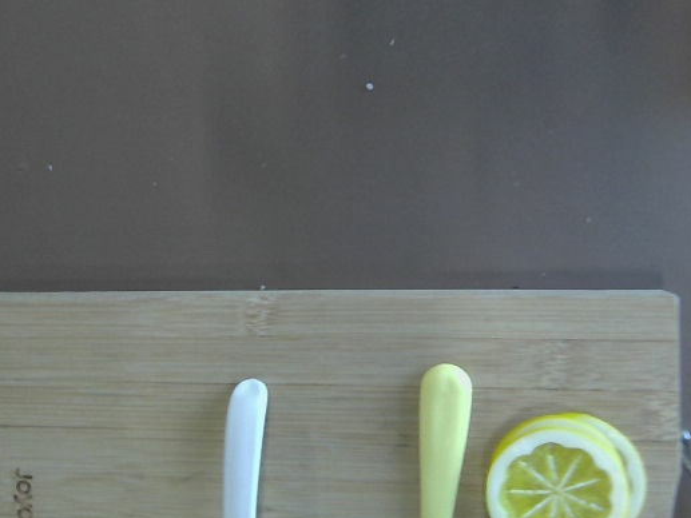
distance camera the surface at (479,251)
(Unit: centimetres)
28.8 cm.
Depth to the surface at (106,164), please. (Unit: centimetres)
30.7 cm from the camera.
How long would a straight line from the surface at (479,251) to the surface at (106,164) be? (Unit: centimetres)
The distance is about 18.7 cm.
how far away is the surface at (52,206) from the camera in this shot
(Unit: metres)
Somewhere near 0.312 m.
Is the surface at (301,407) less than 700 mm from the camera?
Yes.
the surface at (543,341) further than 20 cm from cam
Yes.
